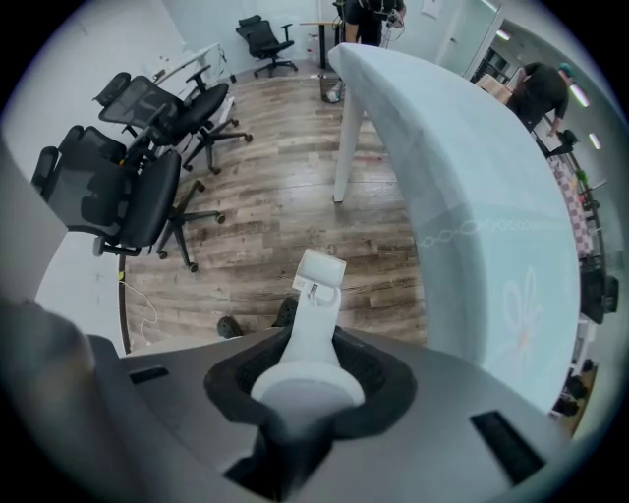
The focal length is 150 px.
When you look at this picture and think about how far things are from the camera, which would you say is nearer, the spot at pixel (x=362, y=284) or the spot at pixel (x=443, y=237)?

the spot at pixel (x=443, y=237)

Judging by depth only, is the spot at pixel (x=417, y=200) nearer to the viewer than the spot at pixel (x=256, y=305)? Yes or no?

yes

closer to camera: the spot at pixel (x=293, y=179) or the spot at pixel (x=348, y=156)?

the spot at pixel (x=348, y=156)

